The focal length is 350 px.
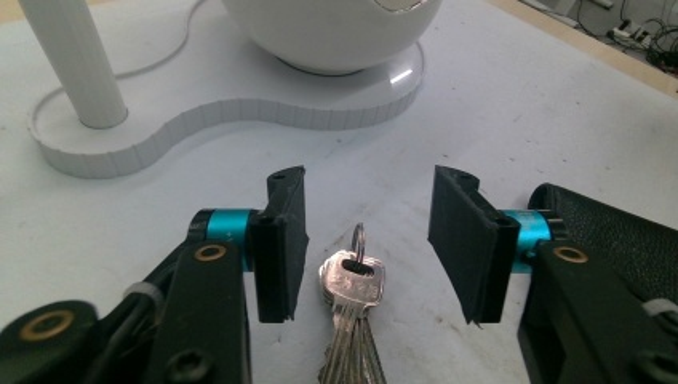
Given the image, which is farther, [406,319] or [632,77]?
[632,77]

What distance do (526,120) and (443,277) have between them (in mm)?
160

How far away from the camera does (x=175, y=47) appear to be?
0.209 meters

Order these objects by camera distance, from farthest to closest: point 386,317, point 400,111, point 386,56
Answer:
point 400,111, point 386,56, point 386,317

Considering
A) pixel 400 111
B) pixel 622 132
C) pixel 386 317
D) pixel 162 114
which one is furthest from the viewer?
pixel 622 132

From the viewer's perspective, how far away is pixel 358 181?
0.614 ft

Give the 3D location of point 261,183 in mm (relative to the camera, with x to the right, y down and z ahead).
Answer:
(-39, -5, 174)

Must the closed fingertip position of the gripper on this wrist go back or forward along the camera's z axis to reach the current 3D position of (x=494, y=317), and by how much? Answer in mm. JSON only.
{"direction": "back", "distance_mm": 33}

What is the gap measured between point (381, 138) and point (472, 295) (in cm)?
14.1

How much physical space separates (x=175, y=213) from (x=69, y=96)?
0.068 m

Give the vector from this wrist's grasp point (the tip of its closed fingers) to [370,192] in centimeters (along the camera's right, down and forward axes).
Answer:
(0.7, -0.7, 7.0)

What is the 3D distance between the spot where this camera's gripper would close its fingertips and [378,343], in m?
0.058

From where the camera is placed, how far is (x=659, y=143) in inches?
10.68

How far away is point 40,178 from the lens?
0.154 meters

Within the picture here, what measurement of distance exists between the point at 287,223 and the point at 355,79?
0.161 m

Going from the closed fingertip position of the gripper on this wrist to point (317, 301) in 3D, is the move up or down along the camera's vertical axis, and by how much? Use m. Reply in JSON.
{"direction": "down", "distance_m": 0.038}

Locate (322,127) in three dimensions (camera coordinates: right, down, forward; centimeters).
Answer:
(-1.0, -3.8, 20.5)

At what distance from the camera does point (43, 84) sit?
18.9 centimetres

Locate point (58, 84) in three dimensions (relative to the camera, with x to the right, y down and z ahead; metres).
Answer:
(-0.156, -0.060, 0.191)

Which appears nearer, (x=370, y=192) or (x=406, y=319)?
(x=406, y=319)

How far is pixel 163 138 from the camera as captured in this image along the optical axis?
17.1cm

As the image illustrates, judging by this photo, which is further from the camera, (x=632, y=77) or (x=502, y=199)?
(x=632, y=77)

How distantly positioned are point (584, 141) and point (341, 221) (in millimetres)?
203

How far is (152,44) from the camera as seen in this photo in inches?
8.24

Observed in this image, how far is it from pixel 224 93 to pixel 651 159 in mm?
303

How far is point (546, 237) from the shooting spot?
0.080 m

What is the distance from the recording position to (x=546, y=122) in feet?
0.847
